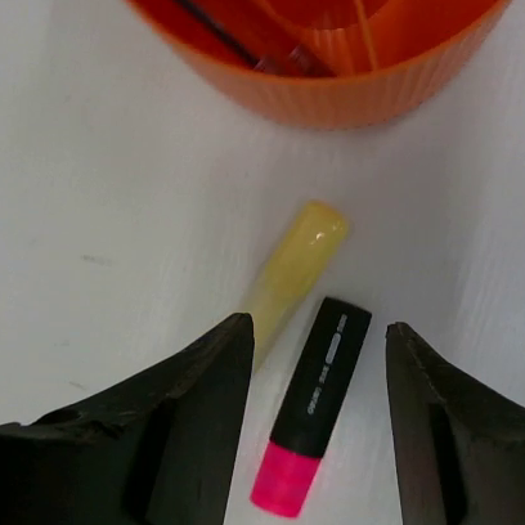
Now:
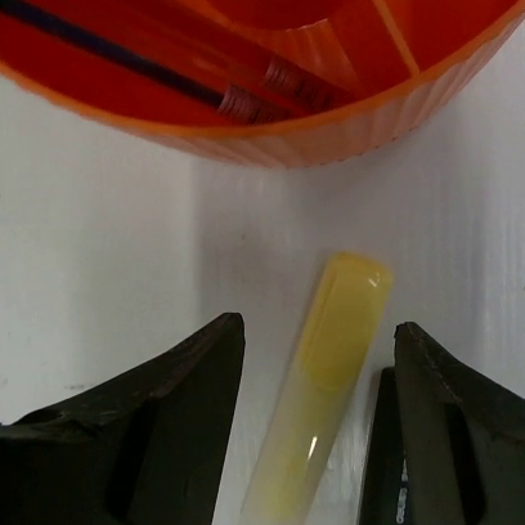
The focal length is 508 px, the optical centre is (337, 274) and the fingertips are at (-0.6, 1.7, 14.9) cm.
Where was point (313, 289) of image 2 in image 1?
[289, 223]
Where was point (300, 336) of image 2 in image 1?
[271, 254]
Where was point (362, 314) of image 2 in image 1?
[320, 247]
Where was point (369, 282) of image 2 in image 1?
[331, 226]
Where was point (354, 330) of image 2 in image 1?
[312, 259]
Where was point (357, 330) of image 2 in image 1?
[314, 259]
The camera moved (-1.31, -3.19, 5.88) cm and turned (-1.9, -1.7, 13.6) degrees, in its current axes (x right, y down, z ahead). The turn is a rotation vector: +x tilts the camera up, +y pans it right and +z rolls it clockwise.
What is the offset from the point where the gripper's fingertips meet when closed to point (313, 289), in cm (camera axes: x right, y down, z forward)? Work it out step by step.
In image 1: (289, 223)
Lens distortion: small
Without the rotation = (289, 223) rotated by (1.9, 1.7, -13.6) degrees = (291, 217)
Disparity in y = 217 - 289 = -72 px
Pixels from centre = 217 - 274 = -57 px
Depth = (focal length × move down - pixels from centre × move ahead) / disparity = (508 × (-3.19) - (-57) × 5.88) / (-72) = (-1620.52 - (-335.16)) / (-72) = -1285.36 / (-72) = 17.9 cm
Right of the camera = (x - centre x) × depth / focal length = (313 - 337) × 17.9 / 508 = -0.8 cm
Down from the camera = (y - centre y) × depth / focal length = (289 - 274) × 17.9 / 508 = 0.5 cm
From the fingertips = (right, down, depth) - fingertips = (-0.8, 0.5, 17.9) - (-0.6, 1.7, 14.9) = (-0.2, -1.2, 3.0) cm
Between the fingers? no
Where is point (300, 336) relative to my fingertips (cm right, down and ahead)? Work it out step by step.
In image 1: (271, 254)
Lens distortion: small
Without the rotation = (271, 254) rotated by (1.9, 1.7, -13.6) degrees = (281, 252)
Disparity in y = 252 - 336 = -84 px
Pixels from centre = 252 - 274 = -22 px
Depth = (focal length × move down - pixels from centre × move ahead) / disparity = (508 × (-3.19) - (-22) × 5.88) / (-84) = (-1620.52 - (-129.36)) / (-84) = -1491.16 / (-84) = 17.8 cm
Right of the camera = (x - centre x) × depth / focal length = (300 - 337) × 17.8 / 508 = -1.3 cm
Down from the camera = (y - centre y) × depth / focal length = (336 - 274) × 17.8 / 508 = 2.2 cm
From the fingertips = (right, down, depth) - fingertips = (-1.3, 2.2, 17.8) - (-0.6, 1.7, 14.9) = (-0.7, 0.5, 2.9) cm
Between the fingers? no
